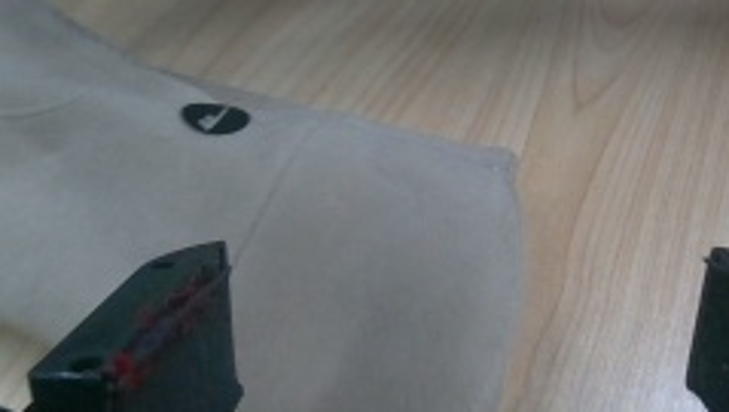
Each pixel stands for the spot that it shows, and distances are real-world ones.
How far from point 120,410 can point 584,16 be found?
21.8cm

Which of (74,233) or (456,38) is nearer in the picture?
(74,233)

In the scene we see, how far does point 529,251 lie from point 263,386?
79 millimetres

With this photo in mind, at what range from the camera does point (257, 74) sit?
0.711ft

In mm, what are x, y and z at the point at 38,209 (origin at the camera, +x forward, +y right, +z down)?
(148, -71, 1)

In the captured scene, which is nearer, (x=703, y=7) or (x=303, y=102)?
(x=303, y=102)

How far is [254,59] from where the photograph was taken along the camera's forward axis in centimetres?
22.2

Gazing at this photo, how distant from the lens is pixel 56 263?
0.136 meters

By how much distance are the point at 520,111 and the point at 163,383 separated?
0.156 meters

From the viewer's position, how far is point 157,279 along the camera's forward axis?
8.3 cm

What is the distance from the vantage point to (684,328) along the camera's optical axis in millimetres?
152

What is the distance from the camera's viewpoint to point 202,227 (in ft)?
0.449

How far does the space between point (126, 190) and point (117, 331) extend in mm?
82

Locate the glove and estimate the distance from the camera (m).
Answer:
[138, 206], 0.142 m

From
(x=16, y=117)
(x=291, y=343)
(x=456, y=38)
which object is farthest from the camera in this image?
(x=456, y=38)

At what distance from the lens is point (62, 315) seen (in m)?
0.125

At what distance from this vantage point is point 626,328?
0.153 m

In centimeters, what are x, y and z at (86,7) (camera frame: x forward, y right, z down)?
(24.2, -9.6, -6.8)
